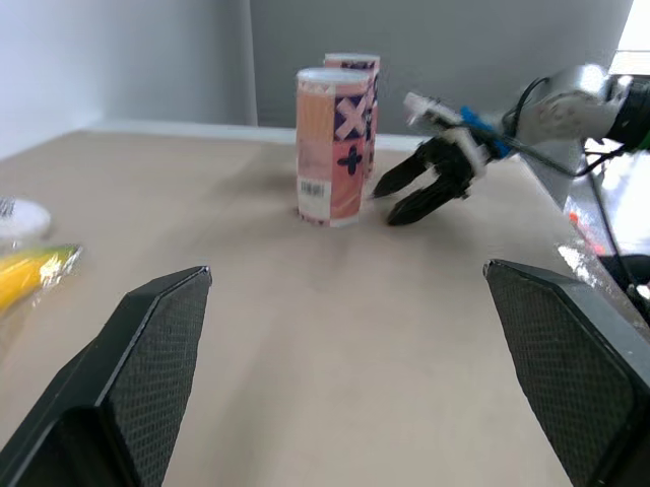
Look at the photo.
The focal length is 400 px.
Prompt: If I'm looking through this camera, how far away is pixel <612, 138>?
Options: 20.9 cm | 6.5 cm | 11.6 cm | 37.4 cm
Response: 37.4 cm

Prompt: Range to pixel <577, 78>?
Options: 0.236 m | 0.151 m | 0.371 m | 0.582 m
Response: 0.371 m

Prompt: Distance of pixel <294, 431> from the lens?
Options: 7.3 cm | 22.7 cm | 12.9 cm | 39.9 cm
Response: 22.7 cm

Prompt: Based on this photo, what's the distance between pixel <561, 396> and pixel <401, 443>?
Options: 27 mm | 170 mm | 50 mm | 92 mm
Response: 170 mm

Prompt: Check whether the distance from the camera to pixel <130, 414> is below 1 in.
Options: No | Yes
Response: No

